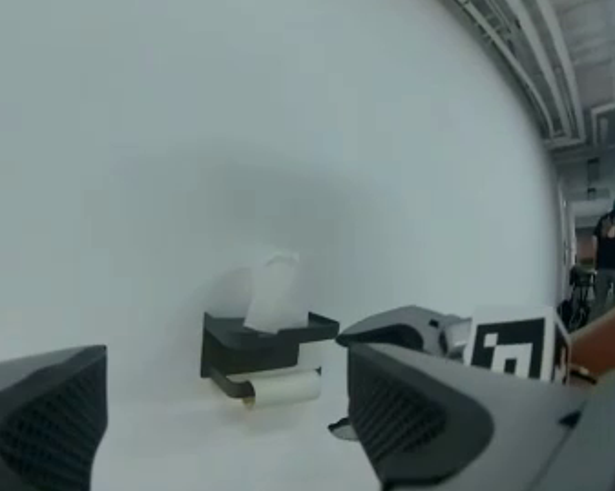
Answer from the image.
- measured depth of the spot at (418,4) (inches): 34
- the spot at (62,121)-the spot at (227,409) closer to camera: spot at (62,121)
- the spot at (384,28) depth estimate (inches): 26
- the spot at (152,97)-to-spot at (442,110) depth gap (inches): 21
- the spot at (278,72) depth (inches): 17
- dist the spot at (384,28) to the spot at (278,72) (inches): 19
